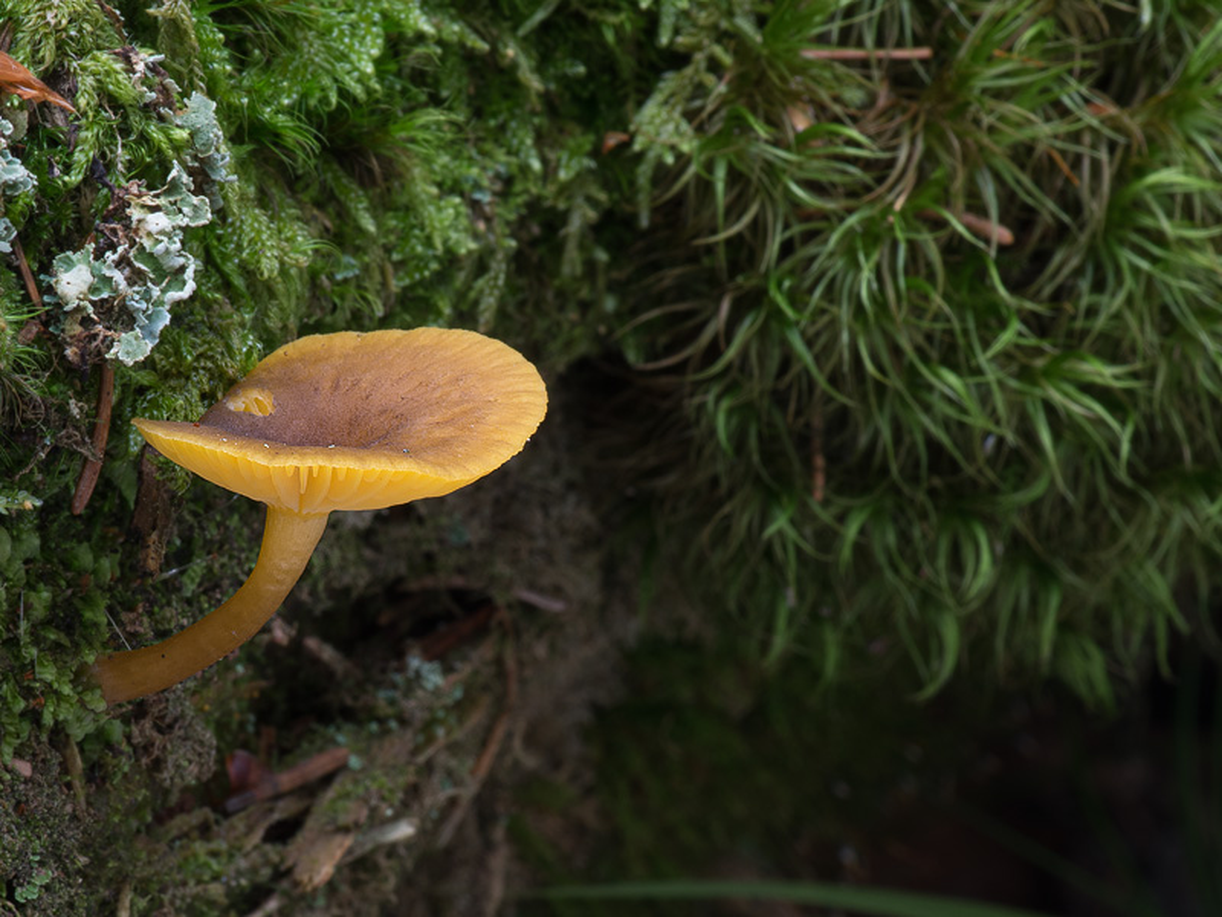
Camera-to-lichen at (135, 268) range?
about 11.6 centimetres
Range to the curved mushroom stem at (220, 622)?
about 12.1 centimetres
